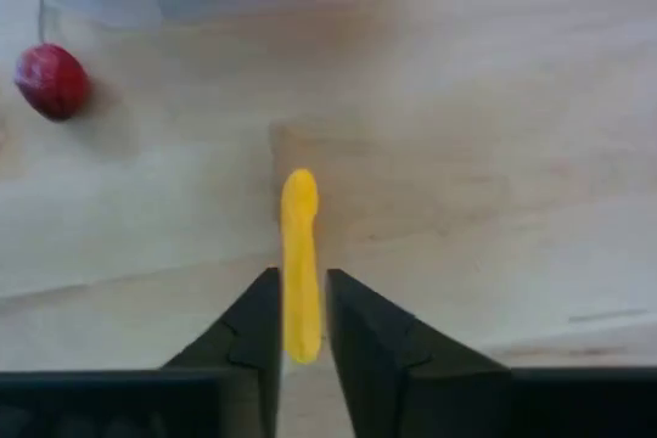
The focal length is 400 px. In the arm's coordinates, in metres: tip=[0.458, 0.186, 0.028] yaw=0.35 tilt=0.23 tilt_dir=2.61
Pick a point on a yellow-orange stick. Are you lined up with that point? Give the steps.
Yellow-orange stick: at (302, 258)
Spot straight below the gripper: (319, 260)
Offset right in the image ≈ -0.005 m
Offset up in the image ≈ 0.001 m
Image right, in the arm's axes = (cos(yaw), sin(yaw)) = (cos(0.35), sin(0.35)) = (0.939, 0.343)
Image up, in the arm's axes = (-sin(yaw), cos(yaw)) = (-0.343, 0.939)
Move = offset right × image right + offset up × image up = -0.005 × (0.939, 0.343) + 0.001 × (-0.343, 0.939) = (-0.005, -0.001) m
Goal = tip + move = (0.458, 0.186) + (-0.005, -0.001) = (0.453, 0.185) m
Distance to move = √((-0.005)² + (-0.001)²) = 0.005 m
Lined up (within 0.02 m)? 0.005 < 0.02, so yes
